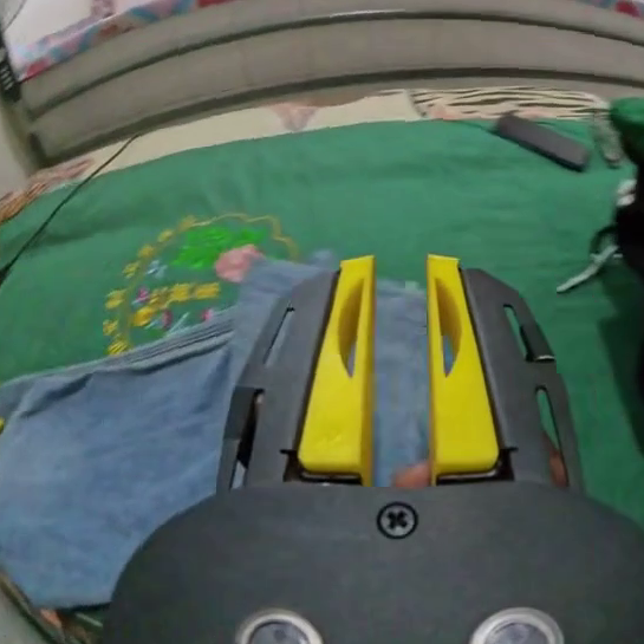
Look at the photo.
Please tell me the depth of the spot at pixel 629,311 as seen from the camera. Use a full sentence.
The camera sees the spot at pixel 629,311 at a depth of 0.360 m.
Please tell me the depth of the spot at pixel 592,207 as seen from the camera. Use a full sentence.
The camera sees the spot at pixel 592,207 at a depth of 0.477 m.
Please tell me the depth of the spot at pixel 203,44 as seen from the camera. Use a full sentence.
The camera sees the spot at pixel 203,44 at a depth of 1.170 m.
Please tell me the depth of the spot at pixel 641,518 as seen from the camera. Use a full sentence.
The camera sees the spot at pixel 641,518 at a depth of 0.230 m.
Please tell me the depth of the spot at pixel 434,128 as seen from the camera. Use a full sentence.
The camera sees the spot at pixel 434,128 at a depth of 0.688 m.
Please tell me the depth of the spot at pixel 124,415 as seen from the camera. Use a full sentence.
The camera sees the spot at pixel 124,415 at a depth of 0.450 m.
